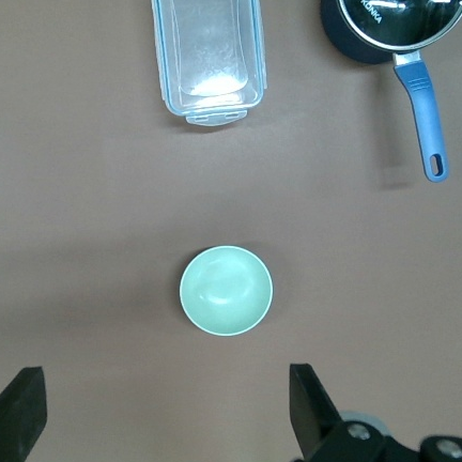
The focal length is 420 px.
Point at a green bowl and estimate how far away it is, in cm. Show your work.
Position in the image: (227, 287)
Endpoints: (180, 290), (272, 290)
Apparent size = 272 - 180 = 92 px
True size ~ 13.8 cm
Depth = focal length * true size / apparent size = 420 * 13.8 / 92 = 63.0 cm
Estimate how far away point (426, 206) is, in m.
0.63
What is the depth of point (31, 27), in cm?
59.9
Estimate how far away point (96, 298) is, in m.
0.65
